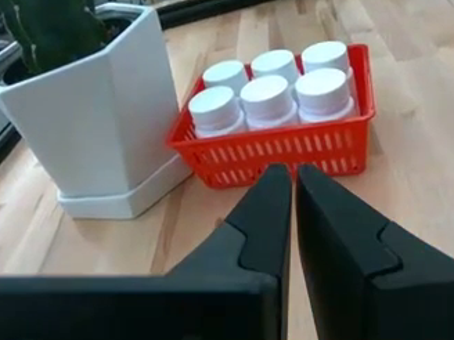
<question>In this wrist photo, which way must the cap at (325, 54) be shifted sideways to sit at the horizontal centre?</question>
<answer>left</answer>
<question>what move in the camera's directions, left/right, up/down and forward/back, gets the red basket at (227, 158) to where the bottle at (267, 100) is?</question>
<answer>0.032 m to the right, 0.046 m up and 0.011 m back</answer>
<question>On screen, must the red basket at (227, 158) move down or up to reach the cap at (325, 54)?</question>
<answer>up</answer>
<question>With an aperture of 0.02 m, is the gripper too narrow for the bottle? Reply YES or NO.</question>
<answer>YES</answer>
